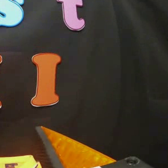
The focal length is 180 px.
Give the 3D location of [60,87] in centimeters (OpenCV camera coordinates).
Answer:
(-13.2, 2.0, 101.1)

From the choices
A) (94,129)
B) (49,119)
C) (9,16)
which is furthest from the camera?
(94,129)

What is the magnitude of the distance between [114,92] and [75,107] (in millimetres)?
364

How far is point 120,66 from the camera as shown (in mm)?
1374

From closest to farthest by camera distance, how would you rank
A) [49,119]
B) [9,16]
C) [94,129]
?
[9,16] < [49,119] < [94,129]

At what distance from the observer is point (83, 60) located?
3.647ft

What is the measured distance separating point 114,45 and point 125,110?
54.7cm

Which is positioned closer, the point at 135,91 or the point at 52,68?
the point at 52,68

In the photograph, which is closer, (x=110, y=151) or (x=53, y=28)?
(x=53, y=28)

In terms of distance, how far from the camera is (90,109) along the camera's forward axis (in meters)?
1.158

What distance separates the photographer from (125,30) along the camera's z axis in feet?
4.487

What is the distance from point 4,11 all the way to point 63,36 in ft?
1.245

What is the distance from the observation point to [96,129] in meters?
1.219

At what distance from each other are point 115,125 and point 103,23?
0.858m

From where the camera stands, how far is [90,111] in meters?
1.160

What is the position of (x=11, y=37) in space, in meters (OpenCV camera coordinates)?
(-0.360, -0.270, 0.825)

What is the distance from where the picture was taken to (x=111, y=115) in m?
1.295

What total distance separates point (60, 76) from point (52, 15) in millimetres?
403

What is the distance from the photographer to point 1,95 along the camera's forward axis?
0.808m

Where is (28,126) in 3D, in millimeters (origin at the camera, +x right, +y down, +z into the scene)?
(-277, 264, 914)

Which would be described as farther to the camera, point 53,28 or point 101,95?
point 101,95

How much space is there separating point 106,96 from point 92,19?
1.959ft

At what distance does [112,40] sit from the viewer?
1295 mm
